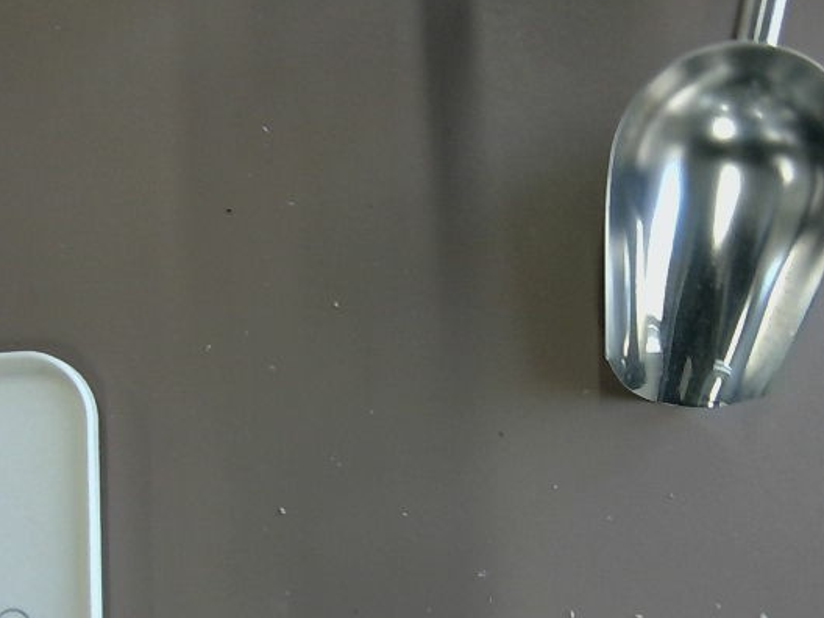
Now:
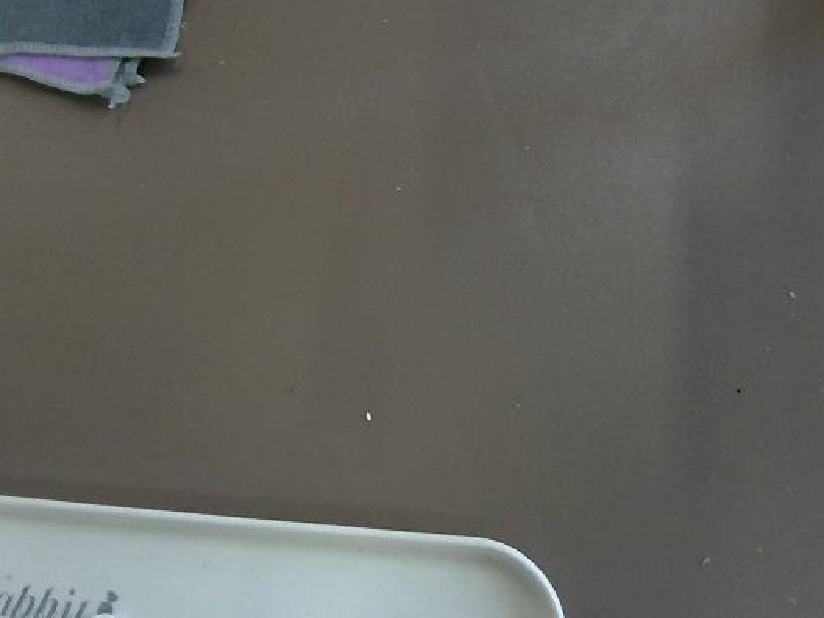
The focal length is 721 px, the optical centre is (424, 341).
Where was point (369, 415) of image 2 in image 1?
out of view
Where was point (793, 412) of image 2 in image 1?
[271, 223]
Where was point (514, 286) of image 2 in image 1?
[55, 147]
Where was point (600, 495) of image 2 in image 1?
[130, 309]
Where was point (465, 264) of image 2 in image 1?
[16, 133]
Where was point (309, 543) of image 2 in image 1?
out of view
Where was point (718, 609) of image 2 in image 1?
[221, 383]
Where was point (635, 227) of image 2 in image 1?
[148, 86]
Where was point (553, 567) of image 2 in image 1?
[97, 370]
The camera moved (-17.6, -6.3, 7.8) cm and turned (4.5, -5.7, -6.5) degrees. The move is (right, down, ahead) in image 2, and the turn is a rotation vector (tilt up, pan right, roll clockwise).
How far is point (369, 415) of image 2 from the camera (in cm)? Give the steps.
Same point in image 1: out of view, so can't triangulate
Estimated depth ≈ 30.8 cm
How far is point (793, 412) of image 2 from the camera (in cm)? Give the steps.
Same point in image 1: (271, 223)
Lens distortion: small
With the camera's turn undone = (271, 223) rotated by (-4.5, 5.7, 6.5) degrees = (356, 270)
Disparity in x = 356 − 793 = -437 px
Pixels from centre = 356 − 424 = -68 px
Depth = (focal length × move right − pixels from centre × move ahead) ÷ disparity = (721 × (-17.6) − (-68) × 7.8) ÷ (-437) = (-12689.6 − (-530.4)) ÷ (-437) = -12159.2 ÷ (-437) = 27.8 cm
